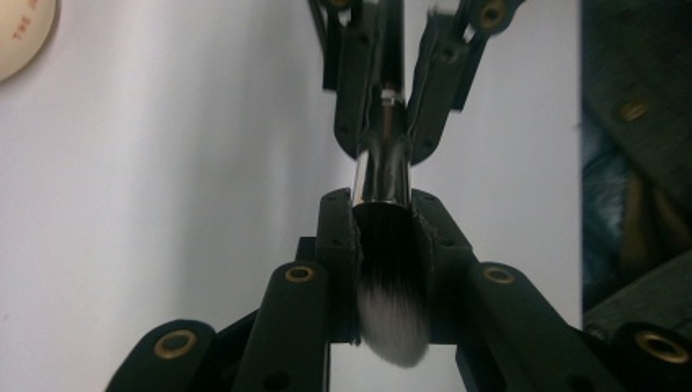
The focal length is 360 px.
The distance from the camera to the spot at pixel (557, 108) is nineteen centimetres.
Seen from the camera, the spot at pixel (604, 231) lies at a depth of twenty-eight centimetres.
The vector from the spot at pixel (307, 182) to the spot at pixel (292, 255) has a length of four centimetres.
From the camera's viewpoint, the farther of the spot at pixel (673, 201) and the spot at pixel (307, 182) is the spot at pixel (673, 201).
